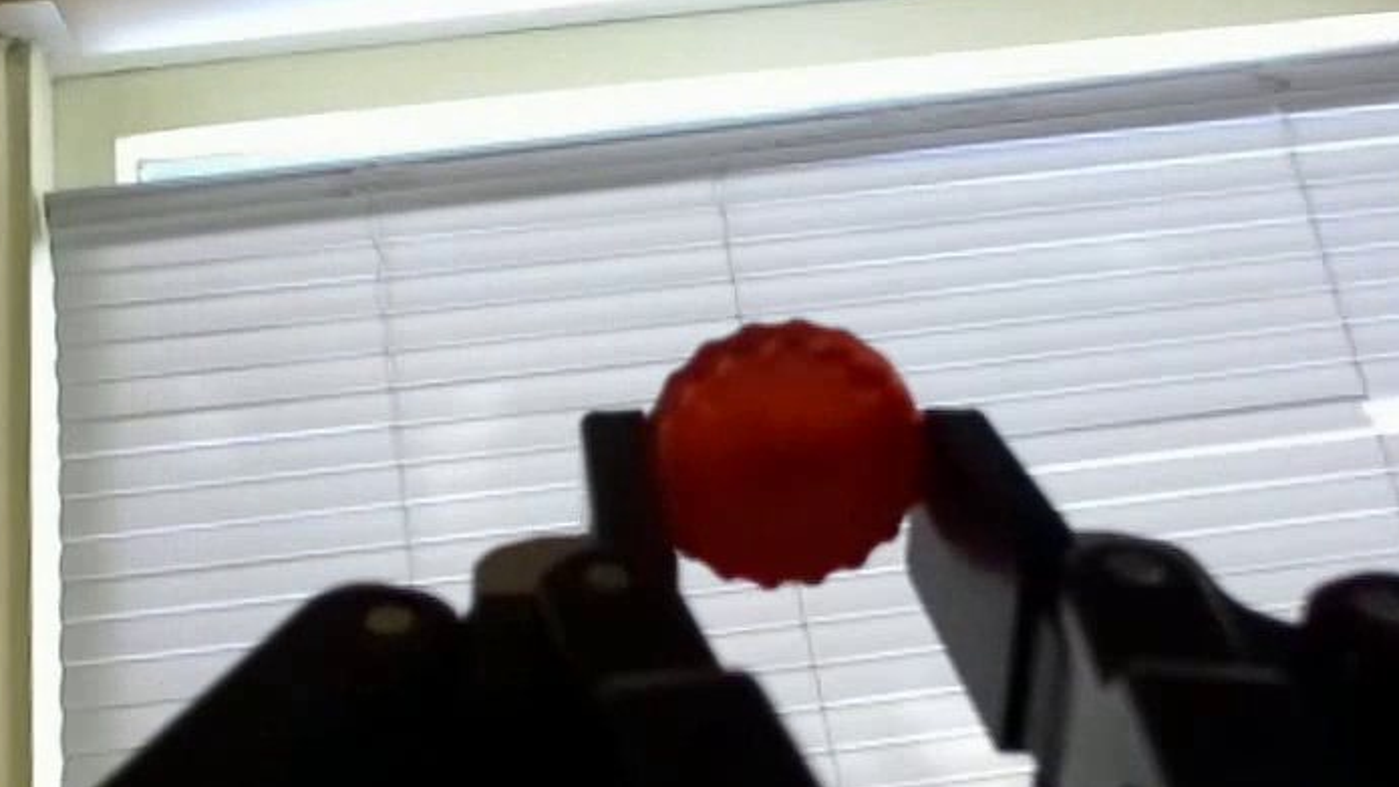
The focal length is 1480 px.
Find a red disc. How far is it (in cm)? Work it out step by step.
Location: (782, 417)
Edges: (780, 325), (795, 578)
Size in pixels = √((795 − 780)² + (578 − 325)²) = 253 px
True size ≈ 2.8 cm
Depth = focal length × true size / size in pixels = 1480 × 2.8 / 253 = 16.4 cm
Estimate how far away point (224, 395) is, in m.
0.780
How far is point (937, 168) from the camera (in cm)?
83.4
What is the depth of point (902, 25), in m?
0.883
